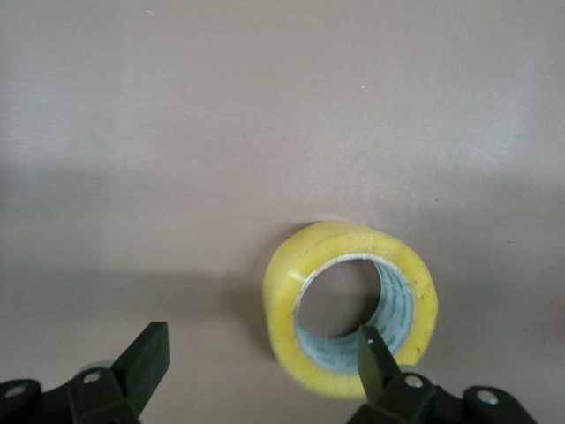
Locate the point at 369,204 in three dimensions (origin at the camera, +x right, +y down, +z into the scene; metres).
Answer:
(0.062, -0.008, 0.253)

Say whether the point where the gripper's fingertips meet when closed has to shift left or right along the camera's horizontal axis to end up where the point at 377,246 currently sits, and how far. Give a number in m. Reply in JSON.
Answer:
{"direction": "right", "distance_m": 0.064}

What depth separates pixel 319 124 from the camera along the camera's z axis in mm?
241

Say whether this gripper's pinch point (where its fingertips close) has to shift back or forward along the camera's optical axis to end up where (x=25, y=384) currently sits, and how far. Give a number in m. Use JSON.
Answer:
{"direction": "back", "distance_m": 0.059}

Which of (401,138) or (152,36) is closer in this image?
(152,36)

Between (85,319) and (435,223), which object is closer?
(85,319)

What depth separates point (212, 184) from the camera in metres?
0.236

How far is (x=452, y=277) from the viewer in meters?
0.270

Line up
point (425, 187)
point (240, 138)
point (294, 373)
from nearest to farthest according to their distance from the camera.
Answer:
point (294, 373)
point (240, 138)
point (425, 187)

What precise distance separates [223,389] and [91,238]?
0.145 m

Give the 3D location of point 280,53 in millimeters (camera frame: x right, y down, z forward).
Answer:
(-3, -110, 232)

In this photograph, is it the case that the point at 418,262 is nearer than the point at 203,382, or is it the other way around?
the point at 418,262

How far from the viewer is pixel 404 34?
24.2 centimetres

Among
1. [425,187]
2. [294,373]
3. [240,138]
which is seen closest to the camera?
[294,373]

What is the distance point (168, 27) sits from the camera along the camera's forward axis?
220 mm

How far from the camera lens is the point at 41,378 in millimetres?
235

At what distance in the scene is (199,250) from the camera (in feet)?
0.788

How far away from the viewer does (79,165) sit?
223mm

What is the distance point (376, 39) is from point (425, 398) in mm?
228

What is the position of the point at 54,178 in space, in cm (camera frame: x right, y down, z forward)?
(-15.1, -2.4, 22.2)

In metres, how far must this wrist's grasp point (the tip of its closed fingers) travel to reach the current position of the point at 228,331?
0.094

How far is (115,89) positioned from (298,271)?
0.543 feet

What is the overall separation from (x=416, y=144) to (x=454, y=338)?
0.526 ft

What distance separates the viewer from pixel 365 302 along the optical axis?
261 mm

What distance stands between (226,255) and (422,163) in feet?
0.525

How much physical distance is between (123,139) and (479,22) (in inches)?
10.50

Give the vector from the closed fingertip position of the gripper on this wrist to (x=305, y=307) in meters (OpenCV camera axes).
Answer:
(0.026, 0.006, 0.091)
